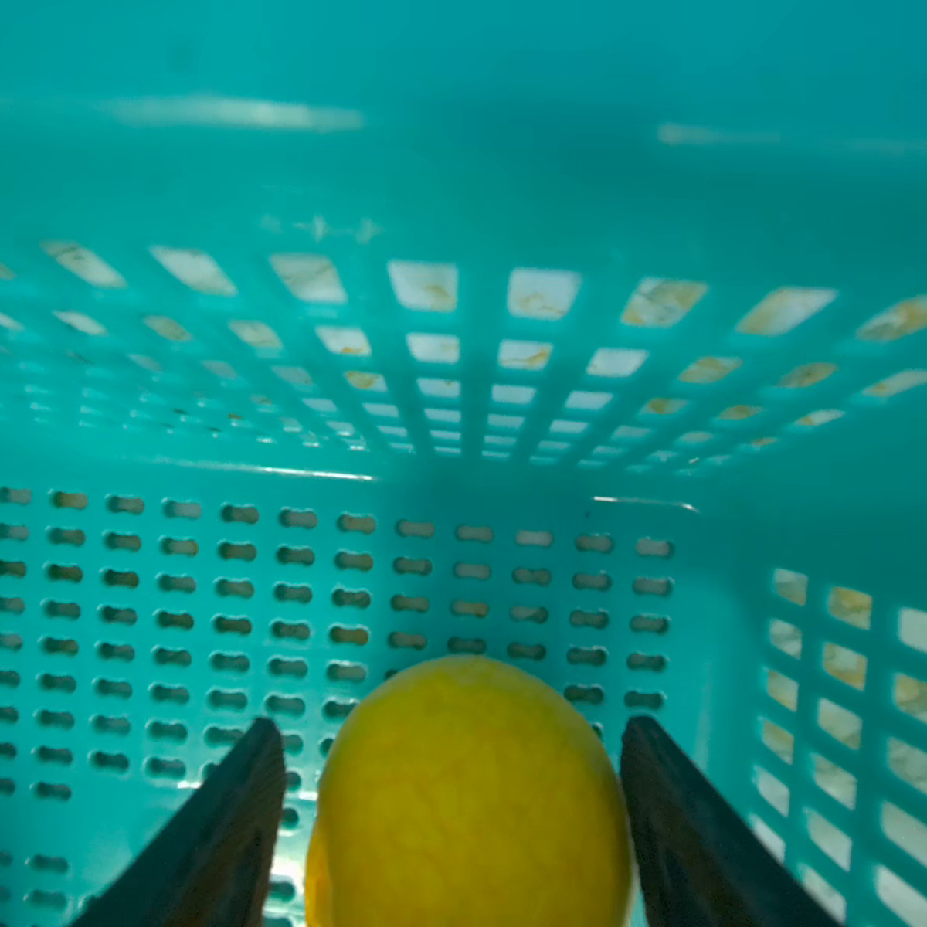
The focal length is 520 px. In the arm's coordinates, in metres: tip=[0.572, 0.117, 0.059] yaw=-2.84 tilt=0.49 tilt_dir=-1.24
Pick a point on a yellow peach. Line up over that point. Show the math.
Yellow peach: pixel (469, 793)
Spot straight below the gripper: (441, 748)
Error right in the image: about 0.005 m
Error up in the image: about 0.005 m, after correcting for the viewing angle (in raw pixels, the point is below the landing spot)
Image right, in the arm's axes = (cos(yaw), sin(yaw)) = (cos(-2.84), sin(-2.84)) = (-0.955, -0.297)
Image up, in the arm's axes = (-sin(yaw), cos(yaw)) = (0.297, -0.955)
Move = error right * image right + error up * image up = 0.005 * (-0.955, -0.297) + 0.005 * (0.297, -0.955) = (-0.003, -0.006) m
New position = tip + move = (0.572, 0.117) + (-0.003, -0.006) = (0.569, 0.111) m
Length of the move = sqrt((-0.003)^2 + (-0.006)^2) = 0.007 m
Lined up before moving (within 0.02 m)? 0.007 < 0.02, so yes
